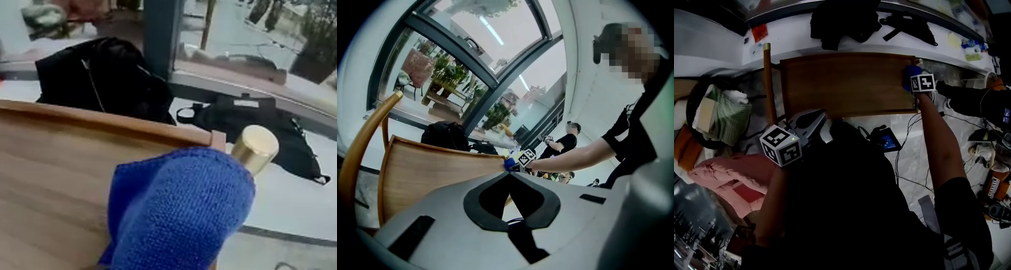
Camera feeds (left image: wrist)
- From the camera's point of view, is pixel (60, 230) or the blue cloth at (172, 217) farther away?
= pixel (60, 230)
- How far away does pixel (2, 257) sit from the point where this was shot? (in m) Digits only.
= 0.082
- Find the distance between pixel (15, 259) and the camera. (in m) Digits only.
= 0.083
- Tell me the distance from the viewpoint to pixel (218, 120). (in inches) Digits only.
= 21.1
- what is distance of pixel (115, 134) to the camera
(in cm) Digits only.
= 16.5
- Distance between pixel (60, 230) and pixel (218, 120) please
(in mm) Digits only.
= 494
